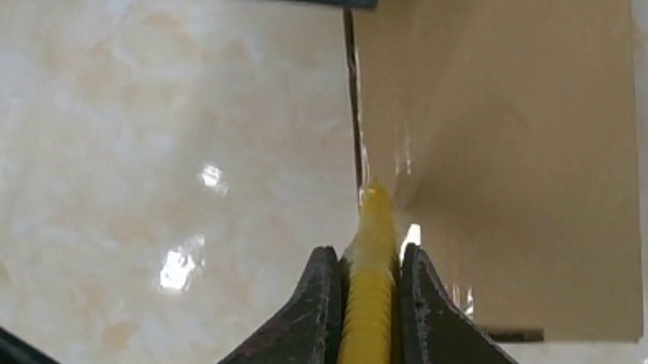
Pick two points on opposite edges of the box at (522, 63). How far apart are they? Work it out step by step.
True span ≈ 9.2 cm
Edges: (352, 73), (632, 58)
Apparent span = √((632 - 352)² + (73 - 58)²) = 280 px
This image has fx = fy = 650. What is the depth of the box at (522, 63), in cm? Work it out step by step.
Distance from the camera = focal length · true span / apparent span = 650 · 9.2 / 280 = 21.4 cm
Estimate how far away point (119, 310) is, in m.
0.31
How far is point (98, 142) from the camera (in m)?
0.31
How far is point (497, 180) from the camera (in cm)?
21.4
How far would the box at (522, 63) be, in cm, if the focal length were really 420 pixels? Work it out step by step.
Distance from the camera = focal length · true span / apparent span = 420 · 9.2 / 280 = 13.8 cm
